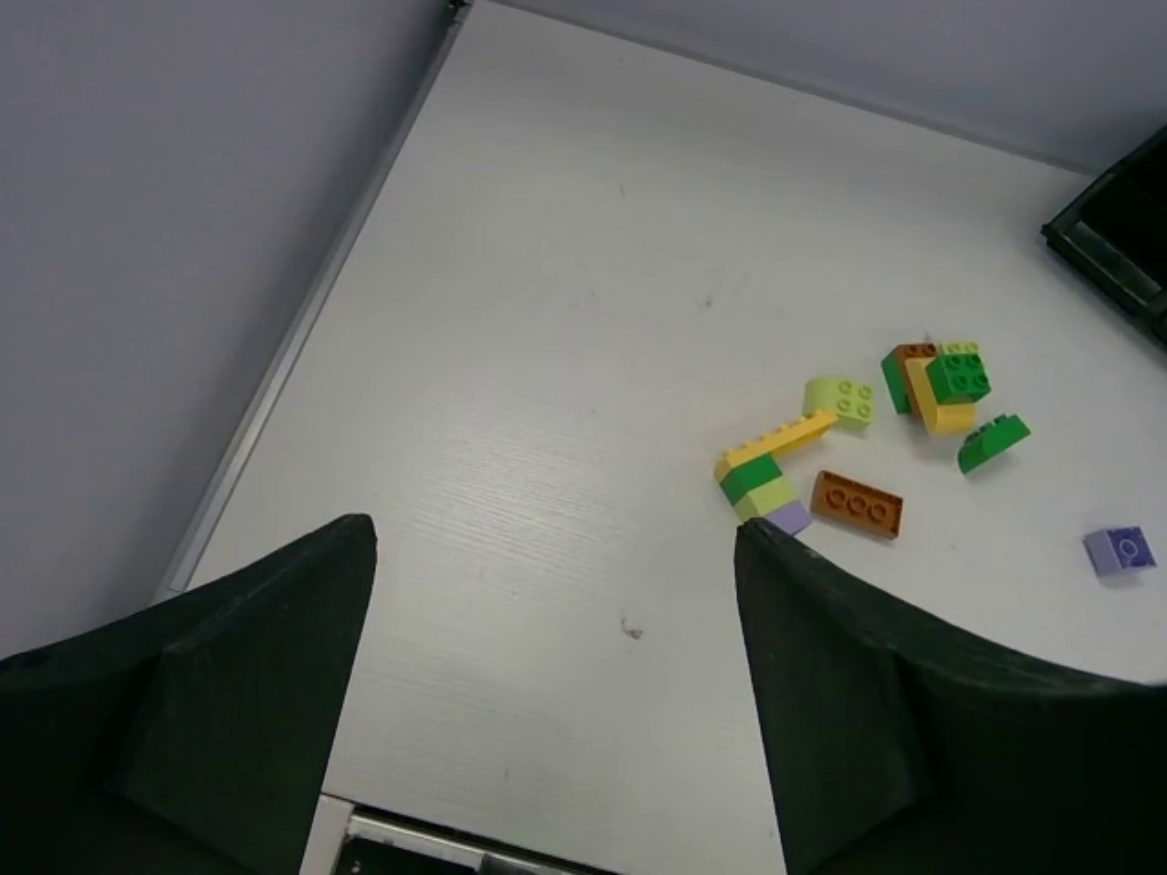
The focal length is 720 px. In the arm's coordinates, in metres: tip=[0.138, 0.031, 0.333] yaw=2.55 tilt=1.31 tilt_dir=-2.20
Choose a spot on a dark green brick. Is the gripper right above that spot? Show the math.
Dark green brick: at (752, 474)
Spot straight below the gripper: (505, 688)
Gap right in the picture: about 0.161 m
Gap up in the picture: about 0.138 m
Picture right, in the arm's axes = (cos(yaw), sin(yaw)) = (cos(2.55), sin(2.55)) = (-0.830, 0.558)
Picture up, in the arm's axes = (-sin(yaw), cos(yaw)) = (-0.558, -0.830)
Move = gap right * picture right + gap up * picture up = 0.161 * (-0.830, 0.558) + 0.138 * (-0.558, -0.830) = (-0.211, -0.025) m
New position = tip + move = (0.138, 0.031) + (-0.211, -0.025) = (-0.073, 0.006) m
Length of the move = sqrt((-0.211)^2 + (-0.025)^2) = 0.212 m
Lined up (within 0.02 m)? 0.212 >= 0.02, so no
